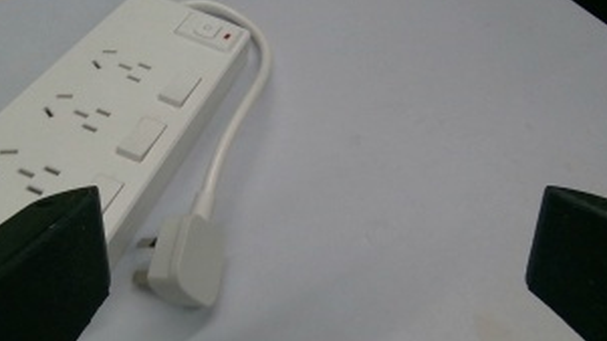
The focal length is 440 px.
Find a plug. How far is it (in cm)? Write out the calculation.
Position in the image: (182, 277)
Edges: (168, 299), (211, 222)
Span in pixels = sqrt((211 - 168)**2 + (299 - 222)**2) = 88 px
Actual span ~ 3.9 cm
Distance from the camera = focal length * actual span / span in pixels = 440 * 3.9 / 88 = 19.5 cm
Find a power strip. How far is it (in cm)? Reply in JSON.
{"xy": [99, 128], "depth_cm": 22.7}
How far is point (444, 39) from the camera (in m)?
0.387
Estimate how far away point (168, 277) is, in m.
0.180
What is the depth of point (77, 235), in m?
0.080
